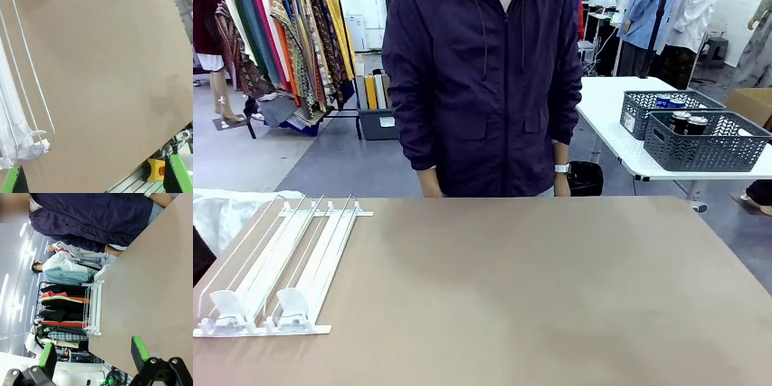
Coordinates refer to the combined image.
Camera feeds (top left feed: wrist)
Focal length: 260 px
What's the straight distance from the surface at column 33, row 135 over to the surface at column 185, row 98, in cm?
Somewhere around 68cm.

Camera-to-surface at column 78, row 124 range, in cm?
55cm or so.

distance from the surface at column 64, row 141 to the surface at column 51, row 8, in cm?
roughly 31cm

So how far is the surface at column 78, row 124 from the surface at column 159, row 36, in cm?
About 53cm apart.

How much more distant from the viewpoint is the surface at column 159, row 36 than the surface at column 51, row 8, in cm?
34cm farther.

